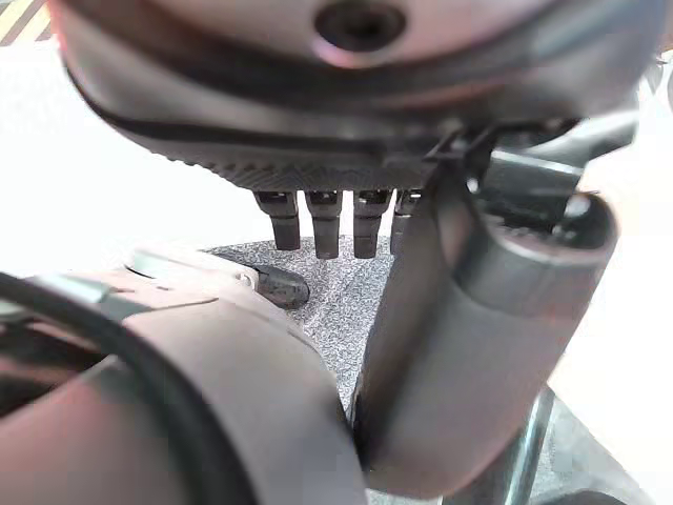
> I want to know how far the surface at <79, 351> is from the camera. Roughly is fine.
About 9cm.
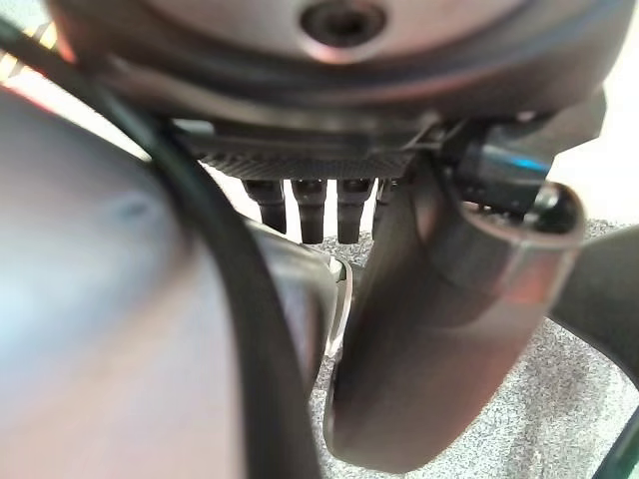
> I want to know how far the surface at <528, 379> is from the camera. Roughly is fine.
About 48cm.
